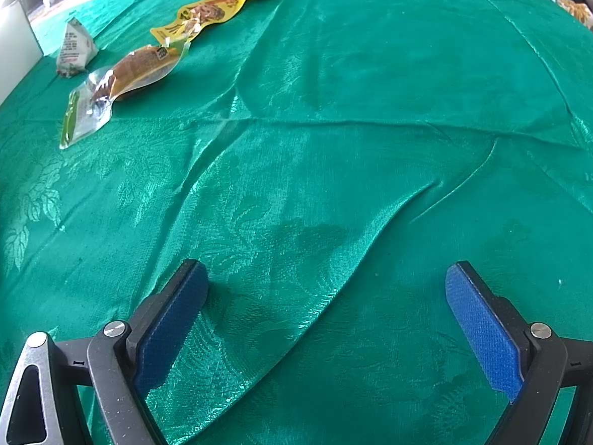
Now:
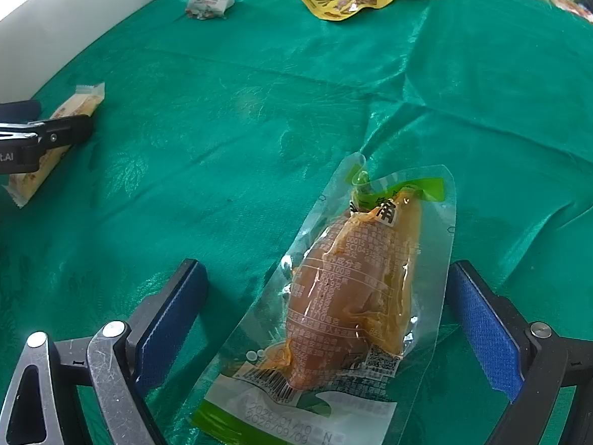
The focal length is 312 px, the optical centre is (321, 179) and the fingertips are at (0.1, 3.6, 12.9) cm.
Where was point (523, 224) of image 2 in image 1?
[362, 224]
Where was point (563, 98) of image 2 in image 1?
[430, 62]
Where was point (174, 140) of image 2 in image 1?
[44, 211]
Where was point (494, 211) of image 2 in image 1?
[323, 217]
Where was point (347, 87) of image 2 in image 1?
[176, 119]
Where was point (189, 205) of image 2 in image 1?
[55, 270]
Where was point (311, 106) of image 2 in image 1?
[144, 148]
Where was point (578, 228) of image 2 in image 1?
[446, 210]
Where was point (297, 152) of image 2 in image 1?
[130, 199]
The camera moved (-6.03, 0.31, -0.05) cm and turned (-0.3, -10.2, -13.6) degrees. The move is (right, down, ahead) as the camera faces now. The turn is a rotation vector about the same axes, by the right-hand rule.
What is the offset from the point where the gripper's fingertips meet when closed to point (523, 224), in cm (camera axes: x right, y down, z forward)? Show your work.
In image 1: (362, 224)
Lens distortion: too large to triangulate
Estimated depth ≈ 12.4 cm
Right of the camera ≈ 9.5 cm
Down from the camera ≈ 2.1 cm
From the fingertips = (right, down, depth) − fingertips = (9.5, 2.1, 12.4) − (0.1, 3.6, 12.9) = (9.4, -1.5, -0.5) cm
Between the fingers? no
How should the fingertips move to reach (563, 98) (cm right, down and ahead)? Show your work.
In image 1: (430, 62)
Lens distortion: too large to triangulate
Estimated depth ≈ 18.3 cm
Right of the camera ≈ 18.8 cm
Down from the camera ≈ -6.3 cm
From the fingertips = (right, down, depth) − fingertips = (18.8, -6.3, 18.3) − (0.1, 3.6, 12.9) = (18.7, -9.9, 5.4) cm
Between the fingers? no
